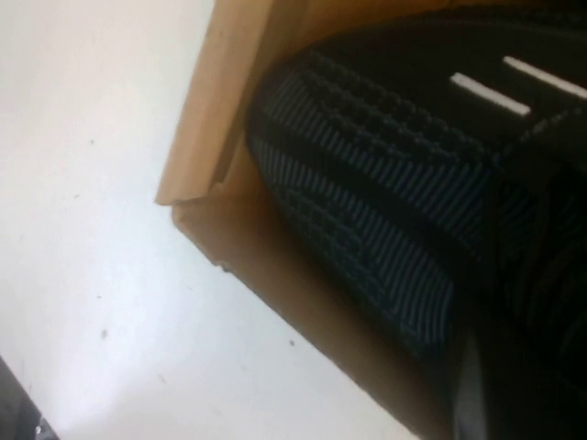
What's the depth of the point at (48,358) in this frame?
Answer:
20.3 in
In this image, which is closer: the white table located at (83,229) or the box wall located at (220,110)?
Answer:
the box wall
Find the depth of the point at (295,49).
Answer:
7.7 in
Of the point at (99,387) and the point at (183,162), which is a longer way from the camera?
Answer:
the point at (99,387)
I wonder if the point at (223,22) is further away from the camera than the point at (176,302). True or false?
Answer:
false
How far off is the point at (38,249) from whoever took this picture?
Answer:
20.3 in
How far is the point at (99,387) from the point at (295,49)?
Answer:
14.5 in
